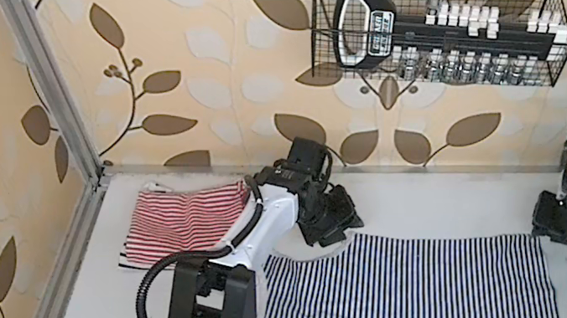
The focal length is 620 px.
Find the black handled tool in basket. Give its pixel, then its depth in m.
(369, 33), 0.857 m
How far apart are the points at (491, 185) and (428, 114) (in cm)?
18.5
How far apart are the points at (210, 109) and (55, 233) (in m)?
0.38
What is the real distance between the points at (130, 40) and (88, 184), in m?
0.35
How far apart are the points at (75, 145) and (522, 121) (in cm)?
86.2
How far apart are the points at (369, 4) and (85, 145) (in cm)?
68.1
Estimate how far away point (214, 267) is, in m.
0.72
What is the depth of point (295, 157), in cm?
94.4
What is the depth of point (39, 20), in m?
1.01
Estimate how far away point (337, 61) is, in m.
0.89
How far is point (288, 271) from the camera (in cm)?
106.5
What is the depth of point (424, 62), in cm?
88.3
